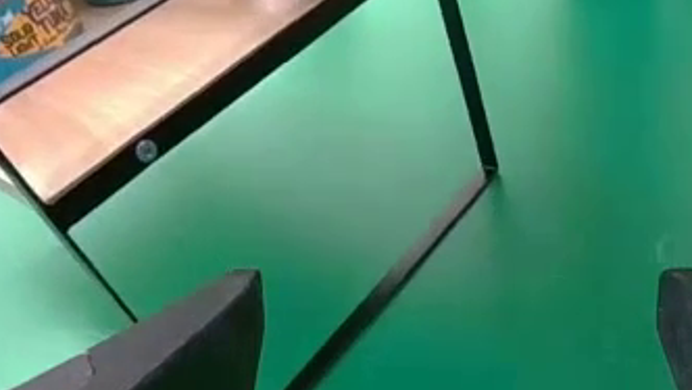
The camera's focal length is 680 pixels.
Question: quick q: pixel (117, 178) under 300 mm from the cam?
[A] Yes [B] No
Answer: [A]

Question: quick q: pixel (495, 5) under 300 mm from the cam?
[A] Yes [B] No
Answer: [B]

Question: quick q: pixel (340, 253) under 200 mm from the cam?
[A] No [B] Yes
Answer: [A]

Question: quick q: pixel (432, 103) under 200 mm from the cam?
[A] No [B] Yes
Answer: [A]

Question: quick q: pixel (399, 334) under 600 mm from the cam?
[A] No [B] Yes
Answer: [B]

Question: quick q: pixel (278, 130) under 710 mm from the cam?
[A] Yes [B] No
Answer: [A]

